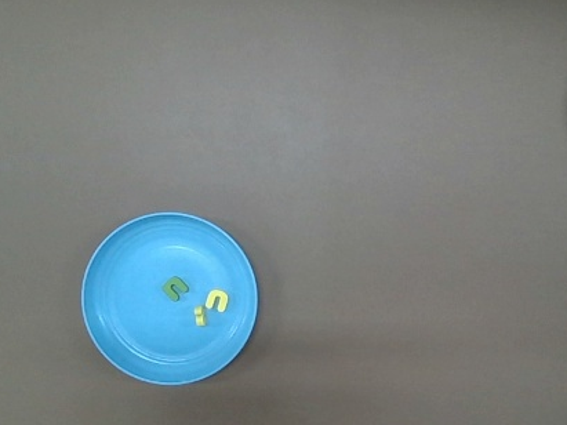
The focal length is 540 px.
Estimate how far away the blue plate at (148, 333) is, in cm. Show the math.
Physical size: about 19.8 cm
Edge pixels: (82, 298), (257, 298)
Apparent size = 257 - 82 = 175 px
Depth = focal length * physical size / apparent size = 540 * 19.8 / 175 = 61.1 cm
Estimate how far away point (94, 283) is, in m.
0.608
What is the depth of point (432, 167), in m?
0.638
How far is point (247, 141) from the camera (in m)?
0.625
